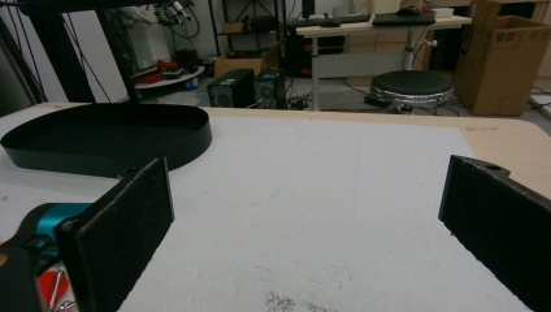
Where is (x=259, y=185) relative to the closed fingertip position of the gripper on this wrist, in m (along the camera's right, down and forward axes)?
(-0.026, 0.025, 0.184)

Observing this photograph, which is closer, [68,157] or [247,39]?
[68,157]

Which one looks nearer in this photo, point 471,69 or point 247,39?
point 471,69

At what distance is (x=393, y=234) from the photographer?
225mm

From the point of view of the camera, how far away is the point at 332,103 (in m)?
2.249

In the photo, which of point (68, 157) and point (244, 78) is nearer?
point (68, 157)

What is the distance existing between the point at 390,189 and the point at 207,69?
10.466 ft

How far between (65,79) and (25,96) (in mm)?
843

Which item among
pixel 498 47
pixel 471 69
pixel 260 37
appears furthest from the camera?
pixel 260 37

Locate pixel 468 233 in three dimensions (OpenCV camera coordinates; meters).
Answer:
(0.056, 0.022, 0.081)

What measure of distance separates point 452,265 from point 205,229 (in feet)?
0.629

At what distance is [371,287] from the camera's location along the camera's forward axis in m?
0.187

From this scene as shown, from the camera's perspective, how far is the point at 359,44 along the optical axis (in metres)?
2.361

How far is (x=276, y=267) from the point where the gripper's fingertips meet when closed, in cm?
12.1

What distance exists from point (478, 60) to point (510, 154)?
7.131 feet

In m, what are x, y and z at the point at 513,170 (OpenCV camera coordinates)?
(0.248, 0.016, 0.291)

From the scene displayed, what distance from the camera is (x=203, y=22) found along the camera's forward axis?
3037mm

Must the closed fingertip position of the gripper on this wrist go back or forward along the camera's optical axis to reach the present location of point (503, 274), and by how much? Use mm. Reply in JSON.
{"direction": "back", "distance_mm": 42}

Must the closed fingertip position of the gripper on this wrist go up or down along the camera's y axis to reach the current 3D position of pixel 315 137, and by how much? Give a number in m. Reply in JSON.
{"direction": "up", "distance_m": 0.031}

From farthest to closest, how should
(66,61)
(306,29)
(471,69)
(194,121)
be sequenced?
(471,69) → (306,29) → (66,61) → (194,121)

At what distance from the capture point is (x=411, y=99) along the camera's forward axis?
3.667 feet

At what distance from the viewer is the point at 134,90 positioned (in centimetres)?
44.1

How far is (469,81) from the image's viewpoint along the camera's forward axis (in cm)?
213.0

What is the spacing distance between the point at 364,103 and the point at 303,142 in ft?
6.499

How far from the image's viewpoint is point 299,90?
8.230ft

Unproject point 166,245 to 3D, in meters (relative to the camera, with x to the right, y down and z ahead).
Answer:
(-0.090, 0.074, 0.233)

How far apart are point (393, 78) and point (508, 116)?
4.448 ft
